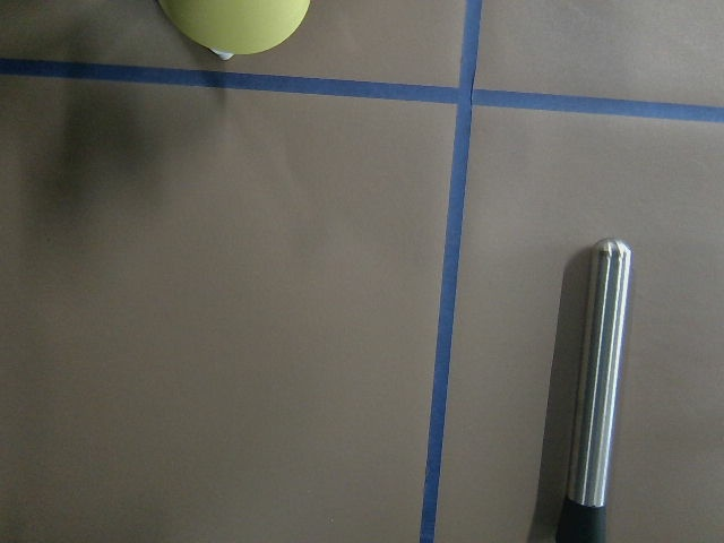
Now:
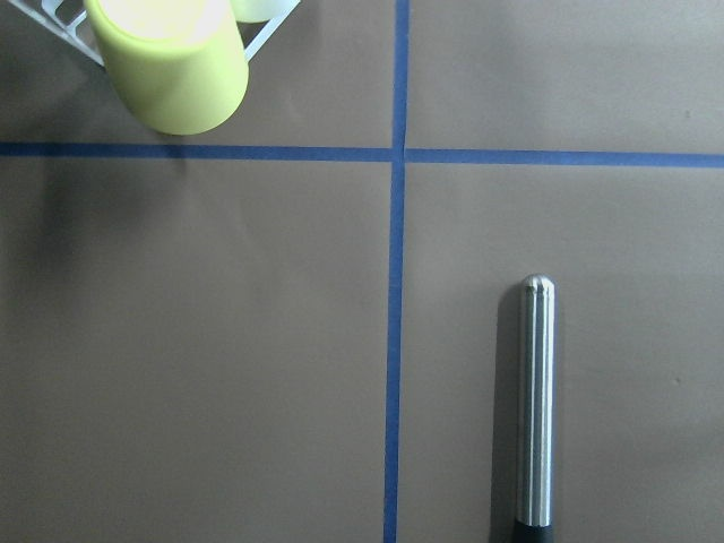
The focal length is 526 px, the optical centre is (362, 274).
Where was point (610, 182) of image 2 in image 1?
[698, 140]
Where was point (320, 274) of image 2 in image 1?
[371, 226]
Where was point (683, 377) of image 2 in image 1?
out of view
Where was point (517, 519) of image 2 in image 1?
[568, 498]
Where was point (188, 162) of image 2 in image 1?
[228, 92]
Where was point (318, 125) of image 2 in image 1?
[377, 56]
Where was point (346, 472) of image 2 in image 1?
[387, 441]
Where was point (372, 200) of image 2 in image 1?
[433, 146]
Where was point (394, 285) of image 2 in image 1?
[451, 242]
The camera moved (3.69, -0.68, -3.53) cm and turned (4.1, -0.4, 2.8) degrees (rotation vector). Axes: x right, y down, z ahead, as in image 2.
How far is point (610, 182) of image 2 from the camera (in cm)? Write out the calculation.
In image 1: (698, 140)
Lens distortion: small
Corrected for the turn = (698, 140) rotated by (-4.1, 0.4, -2.8) degrees = (692, 163)
Shift in x = 692 − 610 = 82 px
Pixels from centre = 692 − 362 = 330 px
Depth = (focal length × move right − pixels from centre × move ahead) / shift = (526 × 3.69 − 330 × (-3.53)) / 82 = (1940.94 − (-1164.9)) / 82 = 3105.84 / 82 = 37.9 cm
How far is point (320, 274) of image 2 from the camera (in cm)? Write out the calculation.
In image 1: (371, 226)
Lens distortion: small
Corrected for the turn = (371, 226) rotated by (-4.1, 0.4, -2.8) degrees = (373, 263)
Shift in x = 373 − 320 = 53 px
Pixels from centre = 373 − 362 = 11 px
Depth = (focal length × move right − pixels from centre × move ahead) / shift = (526 × 3.69 − 11 × (-3.53)) / 53 = (1940.94 − (-38.83)) / 53 = 1979.77 / 53 = 37.4 cm
